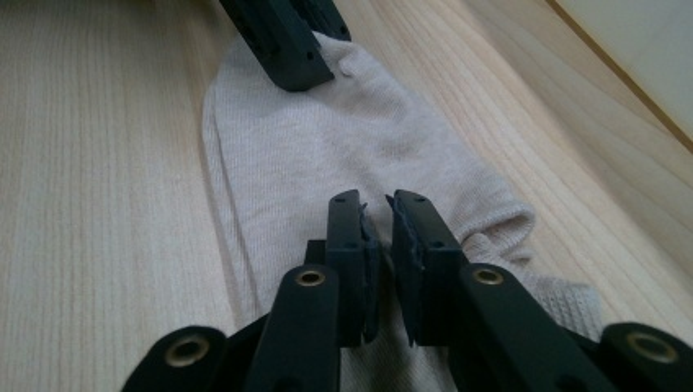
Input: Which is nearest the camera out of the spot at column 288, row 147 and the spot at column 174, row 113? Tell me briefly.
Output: The spot at column 288, row 147 is closer to the camera.
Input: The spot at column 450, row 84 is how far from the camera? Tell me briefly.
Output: It's roughly 15.0 centimetres from the lens.
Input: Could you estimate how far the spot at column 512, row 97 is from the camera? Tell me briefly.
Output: It's about 14.7 centimetres away.
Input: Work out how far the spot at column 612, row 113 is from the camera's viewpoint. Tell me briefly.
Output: Roughly 14.3 centimetres from the viewpoint.
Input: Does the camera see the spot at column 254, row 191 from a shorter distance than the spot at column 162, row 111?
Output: yes
